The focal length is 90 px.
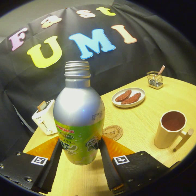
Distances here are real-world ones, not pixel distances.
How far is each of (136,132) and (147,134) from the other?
4.1 centimetres

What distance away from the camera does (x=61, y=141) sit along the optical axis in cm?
10.2

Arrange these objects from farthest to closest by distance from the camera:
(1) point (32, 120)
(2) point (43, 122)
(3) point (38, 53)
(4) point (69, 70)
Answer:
(1) point (32, 120)
(3) point (38, 53)
(2) point (43, 122)
(4) point (69, 70)

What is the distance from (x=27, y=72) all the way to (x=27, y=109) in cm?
40.6

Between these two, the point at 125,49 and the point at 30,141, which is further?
the point at 125,49

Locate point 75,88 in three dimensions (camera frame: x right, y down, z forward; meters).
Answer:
(-0.022, -0.012, 0.087)

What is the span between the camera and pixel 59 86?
681mm

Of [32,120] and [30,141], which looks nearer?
[30,141]

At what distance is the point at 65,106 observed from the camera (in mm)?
81

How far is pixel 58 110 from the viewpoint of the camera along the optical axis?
0.273ft

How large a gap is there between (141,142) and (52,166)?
277 mm

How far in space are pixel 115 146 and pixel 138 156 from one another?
0.136ft

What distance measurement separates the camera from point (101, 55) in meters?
0.690

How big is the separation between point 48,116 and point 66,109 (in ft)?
1.202

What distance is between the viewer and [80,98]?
0.275 feet

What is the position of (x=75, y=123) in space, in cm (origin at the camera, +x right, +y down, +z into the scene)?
(-2.1, 2.8, 8.0)

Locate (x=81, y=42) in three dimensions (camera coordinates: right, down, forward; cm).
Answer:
(-11.3, -54.3, 61.2)

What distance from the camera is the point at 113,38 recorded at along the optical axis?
0.660m

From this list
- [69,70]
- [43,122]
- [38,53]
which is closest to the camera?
[69,70]

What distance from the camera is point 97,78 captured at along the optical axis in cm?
73.9

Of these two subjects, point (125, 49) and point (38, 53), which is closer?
point (38, 53)

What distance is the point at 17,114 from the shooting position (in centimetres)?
62.7

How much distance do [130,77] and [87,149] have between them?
845 mm
